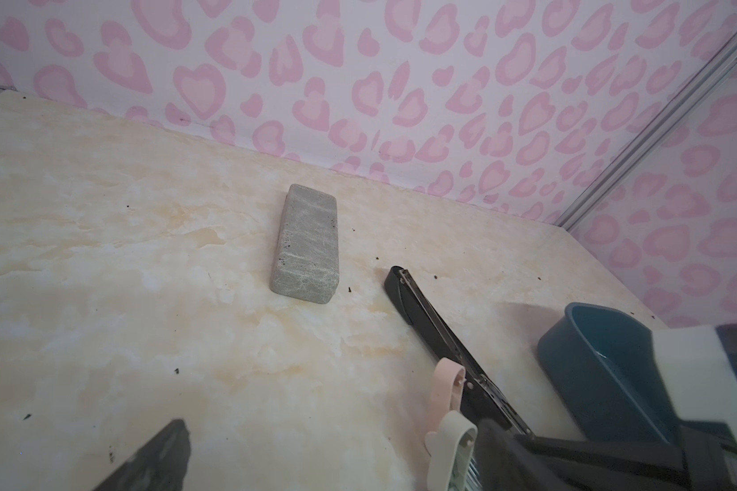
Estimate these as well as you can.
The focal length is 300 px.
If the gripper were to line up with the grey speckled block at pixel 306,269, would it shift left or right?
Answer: Confirmed: left.
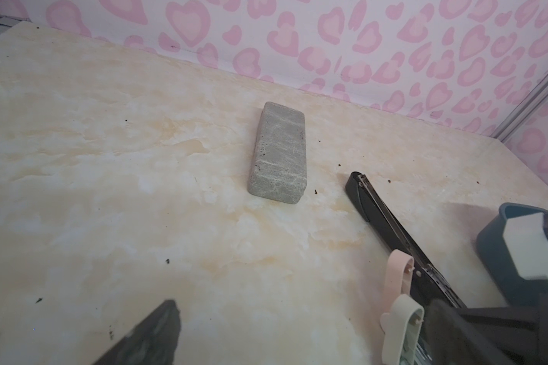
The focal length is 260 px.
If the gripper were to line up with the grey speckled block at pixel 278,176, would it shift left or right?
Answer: Confirmed: left.
